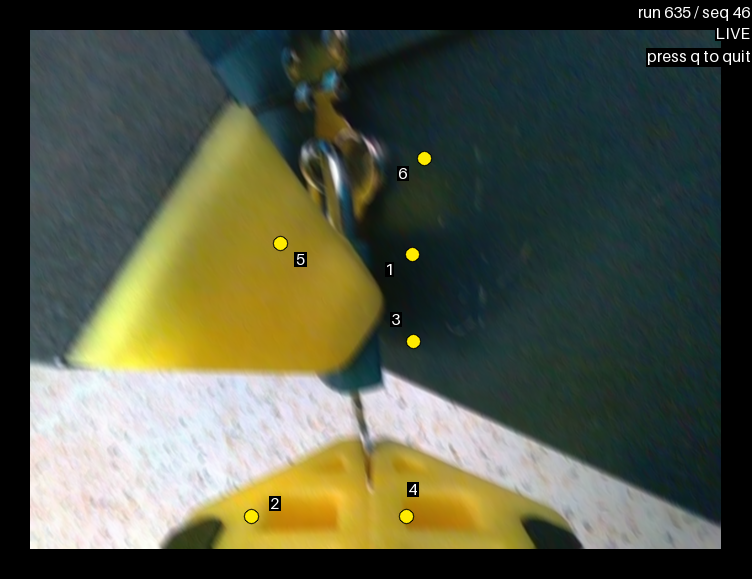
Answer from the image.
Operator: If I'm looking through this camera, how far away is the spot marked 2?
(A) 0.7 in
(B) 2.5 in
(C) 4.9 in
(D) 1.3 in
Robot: B
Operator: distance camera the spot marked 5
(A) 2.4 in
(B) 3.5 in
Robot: A
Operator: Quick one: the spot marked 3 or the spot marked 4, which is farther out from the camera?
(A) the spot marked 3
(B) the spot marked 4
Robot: A
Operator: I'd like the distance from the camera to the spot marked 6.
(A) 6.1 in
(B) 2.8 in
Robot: B
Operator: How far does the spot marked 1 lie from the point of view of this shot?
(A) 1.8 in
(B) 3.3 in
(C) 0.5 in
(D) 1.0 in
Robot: B
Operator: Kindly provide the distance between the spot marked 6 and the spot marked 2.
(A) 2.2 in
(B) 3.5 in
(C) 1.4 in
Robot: A
